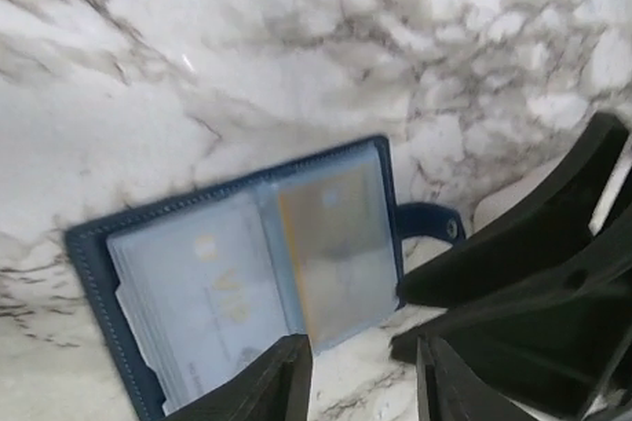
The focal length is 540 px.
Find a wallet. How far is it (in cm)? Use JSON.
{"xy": [200, 277], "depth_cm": 22.7}
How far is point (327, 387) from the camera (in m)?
0.31
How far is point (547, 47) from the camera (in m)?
0.36
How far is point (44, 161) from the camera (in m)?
0.19
